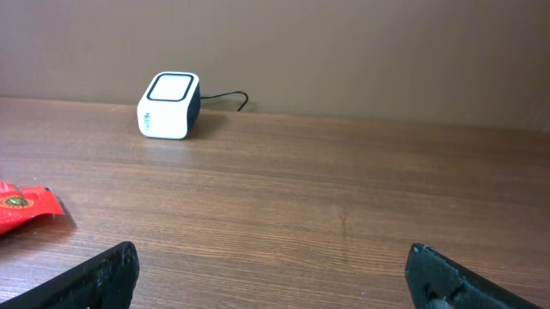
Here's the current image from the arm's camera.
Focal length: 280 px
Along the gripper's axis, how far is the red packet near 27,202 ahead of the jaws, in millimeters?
182 mm
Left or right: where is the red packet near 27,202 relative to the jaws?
left
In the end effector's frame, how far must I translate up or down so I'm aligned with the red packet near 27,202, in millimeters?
down by 105 mm
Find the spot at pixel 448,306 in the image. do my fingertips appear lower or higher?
higher
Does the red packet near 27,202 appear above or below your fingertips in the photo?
above
